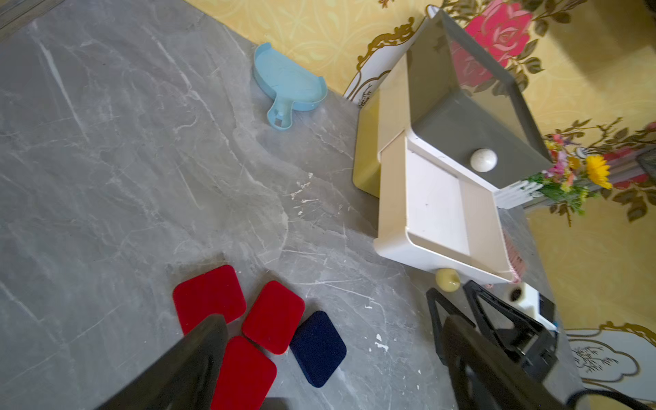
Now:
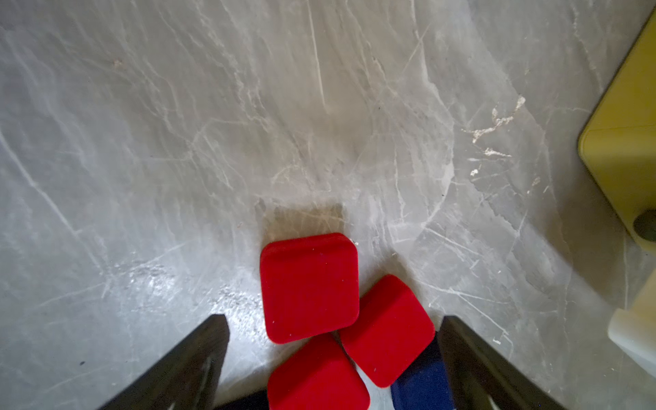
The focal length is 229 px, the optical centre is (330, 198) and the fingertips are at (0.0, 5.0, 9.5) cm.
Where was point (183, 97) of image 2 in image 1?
[112, 225]
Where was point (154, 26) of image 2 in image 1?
[95, 199]
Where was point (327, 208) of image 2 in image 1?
[213, 257]
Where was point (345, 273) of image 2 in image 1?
[231, 284]
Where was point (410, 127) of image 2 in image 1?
[252, 202]
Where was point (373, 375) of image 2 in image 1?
[271, 347]
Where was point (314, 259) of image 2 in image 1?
[207, 280]
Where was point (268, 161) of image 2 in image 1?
[169, 242]
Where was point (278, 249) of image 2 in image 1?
[183, 284]
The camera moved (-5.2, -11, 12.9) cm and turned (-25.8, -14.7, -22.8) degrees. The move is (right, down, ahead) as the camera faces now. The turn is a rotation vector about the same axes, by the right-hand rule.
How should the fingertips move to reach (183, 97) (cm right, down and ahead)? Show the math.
In image 1: (112, 225)
Lens distortion: small, but non-square pixels can throw off triangulation
Estimated depth ~ 12.2 cm
Right of the camera ~ -7.8 cm
Down from the camera ~ -5.1 cm
Offset = (right, down, depth) - fingertips = (-7.8, -5.1, 12.2) - (0.0, 5.0, 9.5) = (-7.8, -10.1, 2.7) cm
Is that point where the fingertips would close? no
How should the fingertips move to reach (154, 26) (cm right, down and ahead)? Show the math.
In image 1: (95, 199)
Lens distortion: small
Without the rotation = (95, 199) rotated by (25.8, 14.7, 22.8) degrees = (198, 19)
Disparity in x = 198 - 154 = 44 px
Pixels from centre = 198 - 330 = -132 px
Depth = (focal length * move right - pixels from centre * move ahead) / disparity = (229 * (-5.2) - (-132) * 12.9) / 44 = (-1190.8 - (-1702.8)) / 44 = 512 / 44 = 11.6 cm
Right of the camera ~ -8.9 cm
Down from the camera ~ -8.2 cm
Offset = (right, down, depth) - fingertips = (-8.9, -8.2, 11.6) - (0.0, 5.0, 9.5) = (-8.9, -13.2, 2.1) cm
Is that point where the fingertips would close? no
